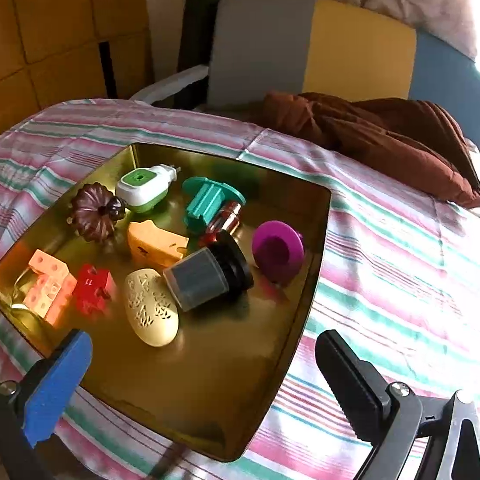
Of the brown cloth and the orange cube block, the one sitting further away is the brown cloth.
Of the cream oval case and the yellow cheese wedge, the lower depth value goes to the cream oval case.
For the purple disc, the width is 57 mm.
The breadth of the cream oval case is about 42 mm.
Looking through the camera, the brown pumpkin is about 257 mm away.
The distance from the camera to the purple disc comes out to 242 mm.
